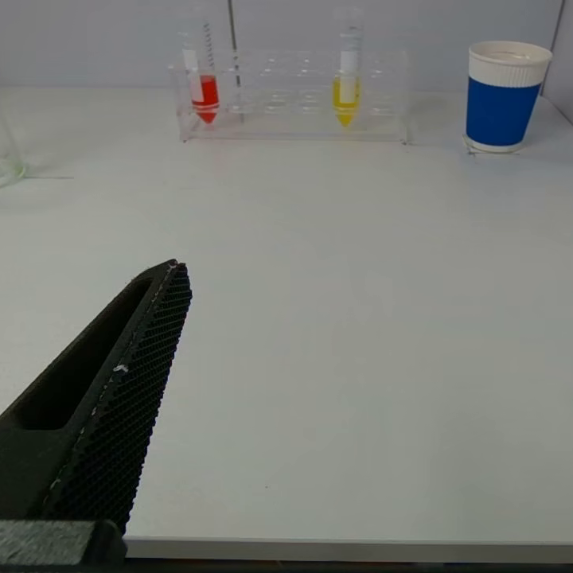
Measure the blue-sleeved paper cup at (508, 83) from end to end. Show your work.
Physical span ≈ 10.8 cm
Endpoints: (505, 152), (511, 41)
Span in the image = √((511 − 505)² + (152 − 41)²) = 111 px
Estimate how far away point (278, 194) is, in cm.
44.6
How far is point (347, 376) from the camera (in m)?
0.28
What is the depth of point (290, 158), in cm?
50.5
